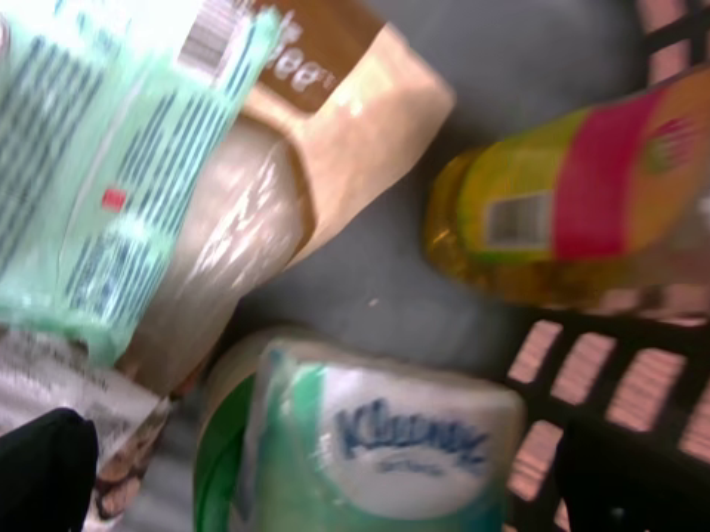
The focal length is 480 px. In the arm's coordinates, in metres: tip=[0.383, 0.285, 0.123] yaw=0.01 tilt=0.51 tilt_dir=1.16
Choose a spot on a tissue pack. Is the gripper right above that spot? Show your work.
Tissue pack: at (376, 435)
Where the gripper would land: (311, 436)
Error right in the picture ≈ 0.007 m
Error up in the picture ≈ 0.005 m
Picture right, in the arm's axes = (cos(yaw), sin(yaw)) = (cos(0.01), sin(0.01)) = (1.000, 0.010)
Picture up, in the arm's axes = (-sin(yaw), cos(yaw)) = (-0.010, 1.000)
Move = error right · picture right + error up · picture up = 0.007 · (1.000, 0.010) + 0.005 · (-0.010, 1.000) = (0.007, 0.005) m
New position = tip + move = (0.383, 0.285) + (0.007, 0.005) = (0.390, 0.290) m
Distance to move = √(0.007² + 0.005²) = 0.009 m
Lined up (within 0.02 m)? 0.009 < 0.02, so yes
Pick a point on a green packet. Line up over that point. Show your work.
Green packet: at (49, 163)
Where the gripper would land: (311, 436)
Error right in the picture ≈ -0.060 m
Error up in the picture ≈ 0.060 m
Picture right, in the arm's axes = (cos(yaw), sin(yaw)) = (cos(0.01), sin(0.01)) = (1.000, 0.010)
Picture up, in the arm's axes = (-sin(yaw), cos(yaw)) = (-0.010, 1.000)
Move = error right · picture right + error up · picture up = -0.060 · (1.000, 0.010) + 0.060 · (-0.010, 1.000) = (-0.061, 0.059) m
New position = tip + move = (0.383, 0.285) + (-0.061, 0.059) = (0.322, 0.344) m
Distance to move = √((-0.061)² + 0.059²) = 0.085 m
Lined up already (within 0.02 m)? 0.085 ≥ 0.02, so no
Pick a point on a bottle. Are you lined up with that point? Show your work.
Bottle: at (611, 176)
Where the gripper would land: (311, 436)
Error right in the picture ≈ 0.074 m
Error up in the picture ≈ 0.056 m
Picture right, in the arm's axes = (cos(yaw), sin(yaw)) = (cos(0.01), sin(0.01)) = (1.000, 0.010)
Picture up, in the arm's axes = (-sin(yaw), cos(yaw)) = (-0.010, 1.000)
Move = error right · picture right + error up · picture up = 0.074 · (1.000, 0.010) + 0.056 · (-0.010, 1.000) = (0.073, 0.057) m
New position = tip + move = (0.383, 0.285) + (0.073, 0.057) = (0.456, 0.342) m
Distance to move = √(0.073² + 0.057²) = 0.093 m
Lined up (within 0.02 m)? 0.093 ≥ 0.02, so no
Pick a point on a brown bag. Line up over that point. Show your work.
Brown bag: at (351, 110)
Where the gripper would land: (311, 436)
Error right in the picture ≈ 0.031 m
Error up in the picture ≈ 0.092 m
Picture right, in the arm's axes = (cos(yaw), sin(yaw)) = (cos(0.01), sin(0.01)) = (1.000, 0.010)
Picture up, in the arm's axes = (-sin(yaw), cos(yaw)) = (-0.010, 1.000)
Move = error right · picture right + error up · picture up = 0.031 · (1.000, 0.010) + 0.092 · (-0.010, 1.000) = (0.030, 0.092) m
New position = tip + move = (0.383, 0.285) + (0.030, 0.092) = (0.413, 0.377) m
Distance to move = √(0.030² + 0.092²) = 0.097 m
Lined up already (within 0.02 m)? 0.097 ≥ 0.02, so no
